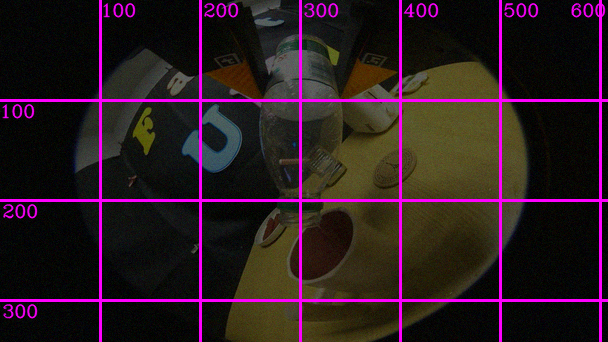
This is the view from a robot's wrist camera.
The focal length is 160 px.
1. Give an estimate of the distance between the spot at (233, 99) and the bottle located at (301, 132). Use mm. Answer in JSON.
{"result_mm": 691}
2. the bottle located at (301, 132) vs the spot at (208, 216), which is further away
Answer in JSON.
{"result": "spot at (208, 216)"}
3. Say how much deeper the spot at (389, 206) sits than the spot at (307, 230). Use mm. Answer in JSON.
{"result_mm": 59}
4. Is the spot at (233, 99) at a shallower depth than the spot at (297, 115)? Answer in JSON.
{"result": false}
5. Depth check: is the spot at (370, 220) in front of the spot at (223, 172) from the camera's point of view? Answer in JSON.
{"result": true}
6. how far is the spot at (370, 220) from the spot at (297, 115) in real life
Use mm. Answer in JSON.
{"result_mm": 207}
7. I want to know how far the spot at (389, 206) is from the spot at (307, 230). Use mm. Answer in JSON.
{"result_mm": 135}
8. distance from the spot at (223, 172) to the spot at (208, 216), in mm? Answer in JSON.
{"result_mm": 341}
